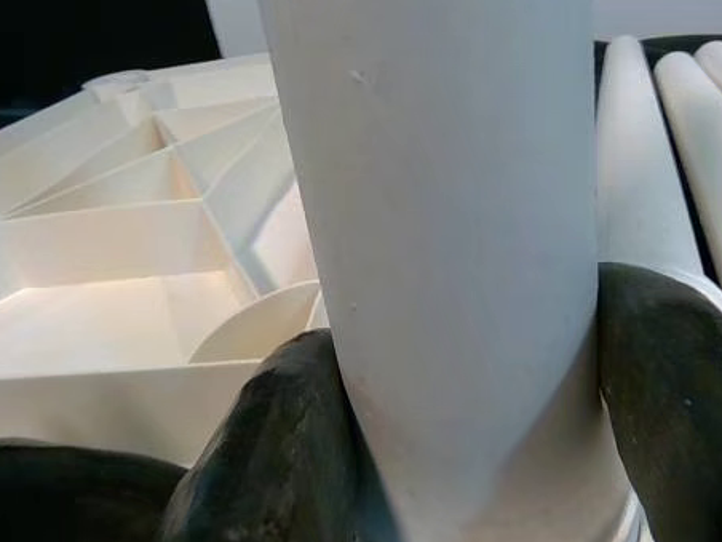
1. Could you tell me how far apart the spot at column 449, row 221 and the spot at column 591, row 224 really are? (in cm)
2.0
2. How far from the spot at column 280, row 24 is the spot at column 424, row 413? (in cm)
4.7
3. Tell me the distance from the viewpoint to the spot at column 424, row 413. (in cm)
7.8
